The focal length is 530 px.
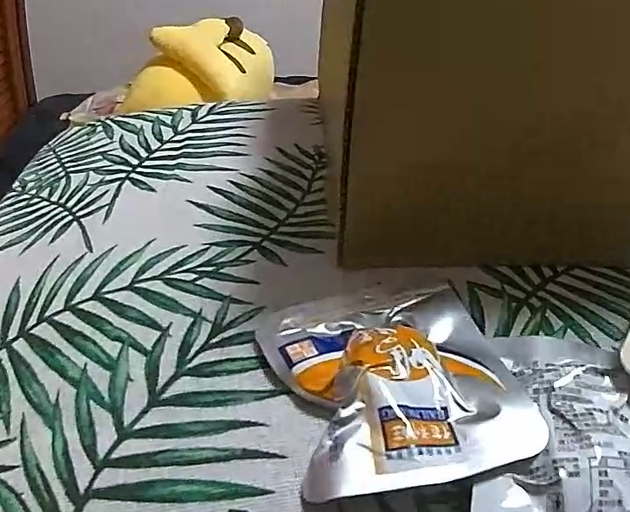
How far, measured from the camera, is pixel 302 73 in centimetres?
194.1

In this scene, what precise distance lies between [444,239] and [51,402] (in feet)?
0.497

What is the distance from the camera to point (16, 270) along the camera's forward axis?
21.1 centimetres

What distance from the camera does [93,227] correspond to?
9.16 inches

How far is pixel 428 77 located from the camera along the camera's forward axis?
15.8 cm

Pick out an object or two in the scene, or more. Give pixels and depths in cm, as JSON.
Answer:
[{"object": "leaf-print cloth", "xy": [18, 407], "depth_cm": 15.1}]

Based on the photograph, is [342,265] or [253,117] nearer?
[342,265]

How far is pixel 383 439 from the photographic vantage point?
4.85 inches

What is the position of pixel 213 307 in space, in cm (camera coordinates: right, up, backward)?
(-3.6, -1.7, -18.5)

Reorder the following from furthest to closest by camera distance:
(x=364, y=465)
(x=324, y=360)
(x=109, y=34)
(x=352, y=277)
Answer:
(x=109, y=34), (x=352, y=277), (x=324, y=360), (x=364, y=465)

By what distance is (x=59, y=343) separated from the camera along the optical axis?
173mm

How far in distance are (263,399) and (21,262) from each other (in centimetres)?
14.2

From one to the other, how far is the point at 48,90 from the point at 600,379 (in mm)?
2197

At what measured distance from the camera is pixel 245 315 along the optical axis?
0.182m

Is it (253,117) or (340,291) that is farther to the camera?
(253,117)

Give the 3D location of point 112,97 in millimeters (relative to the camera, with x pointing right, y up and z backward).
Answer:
(-461, 366, -1094)

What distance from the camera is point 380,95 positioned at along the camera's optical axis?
0.163 m
